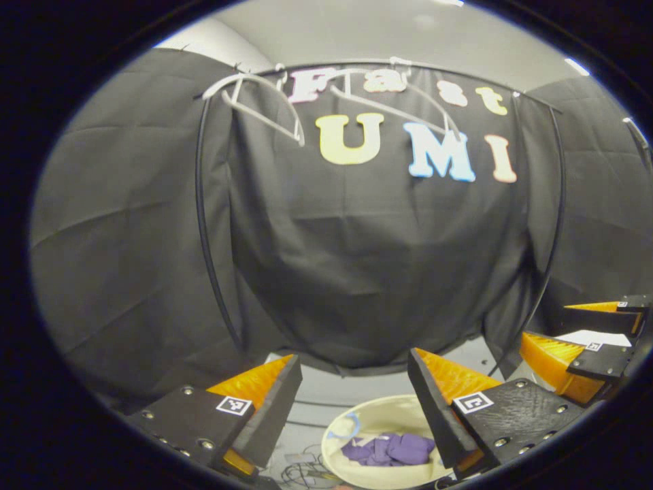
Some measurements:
Estimate the distance from the camera to the point at (393, 365). [millimeters] -> 1031 mm.
Need depth of the point at (505, 207) from the camera. [millimeters] -> 750 mm.
Depth of the point at (414, 127) from the viewer in millimeters? -> 810 mm.
Can you tell how far the point at (515, 200) is from the camera in millimeters? -> 734 mm.
Find the distance between the point at (360, 186) and the camera. [millimeters] -> 892 mm.
Which of the point at (432, 249) and the point at (266, 228) is at the front, depth-wise? -> The point at (432, 249).
